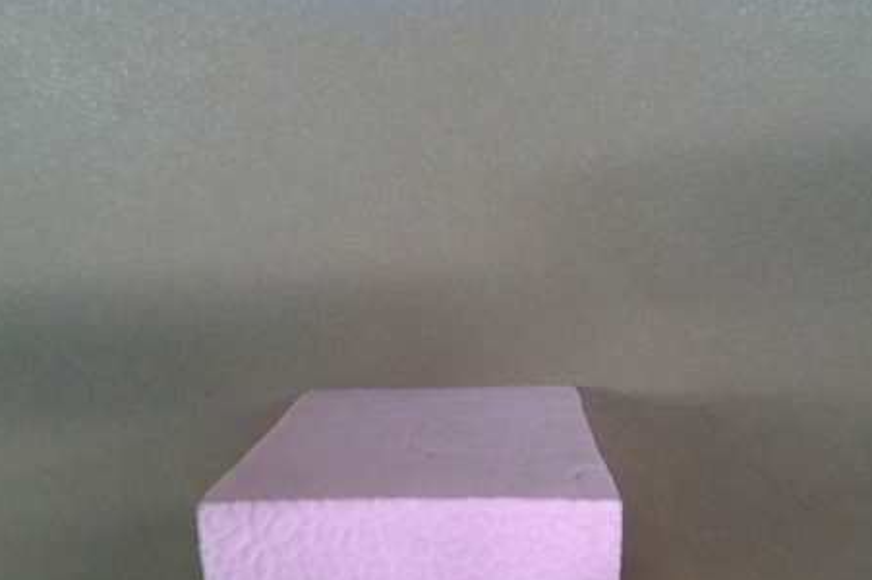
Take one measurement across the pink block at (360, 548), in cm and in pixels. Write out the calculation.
Physical size ≈ 6.0 cm
Edges: (202, 551), (620, 544)
Size in pixels = √((620 - 202)² + (551 - 544)²) = 418 px
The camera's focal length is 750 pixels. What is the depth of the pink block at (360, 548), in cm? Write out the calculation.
Depth = focal length · physical size / size in pixels = 750 · 6.0 / 418 = 10.8 cm
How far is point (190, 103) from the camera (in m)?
0.155
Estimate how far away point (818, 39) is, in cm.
14.6
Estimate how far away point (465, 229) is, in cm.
15.8
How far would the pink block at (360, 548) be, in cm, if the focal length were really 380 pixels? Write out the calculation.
Depth = focal length · physical size / size in pixels = 380 · 6.0 / 418 = 5.5 cm
